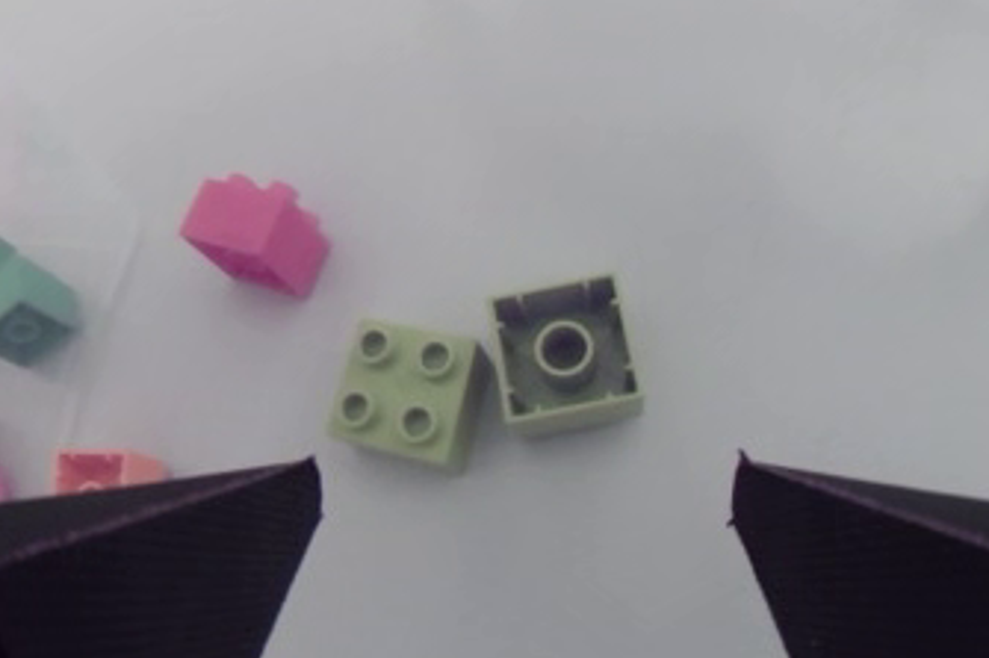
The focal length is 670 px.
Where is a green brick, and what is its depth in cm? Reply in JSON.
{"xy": [405, 414], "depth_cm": 15.2}
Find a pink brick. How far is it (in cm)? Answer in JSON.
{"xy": [246, 225], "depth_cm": 16.8}
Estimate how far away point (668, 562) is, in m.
0.151
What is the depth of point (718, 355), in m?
0.169
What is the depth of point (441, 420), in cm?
15.3
